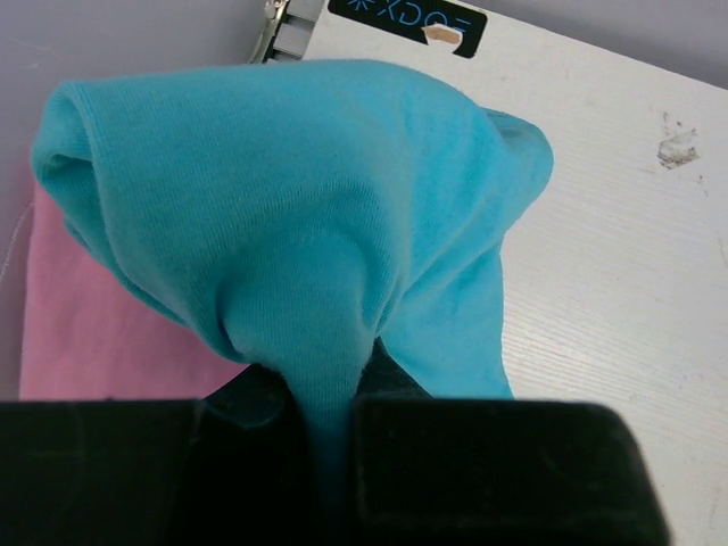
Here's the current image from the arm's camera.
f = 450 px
depth from camera for the point at (x=329, y=333)
Use m.
Around 0.089 meters
Range to the point at (x=514, y=460)? Use m.
Around 0.032 meters
Next, the distance between the point at (x=329, y=333) and the point at (x=75, y=107). Use m.
Around 0.068 meters
